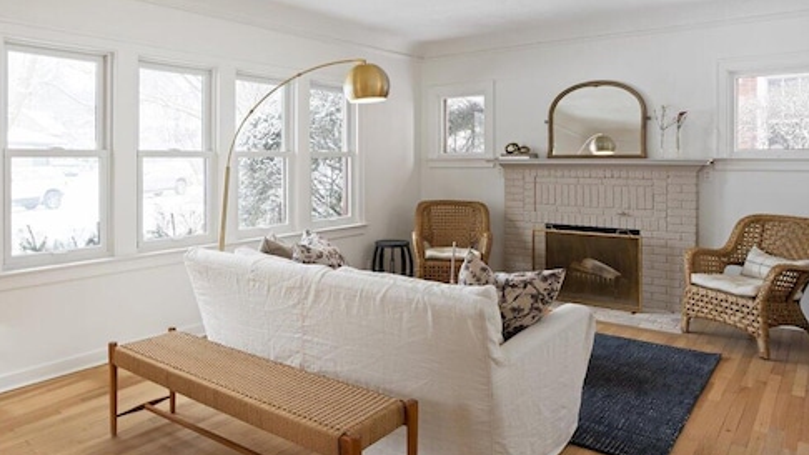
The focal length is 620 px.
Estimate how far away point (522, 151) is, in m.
6.01
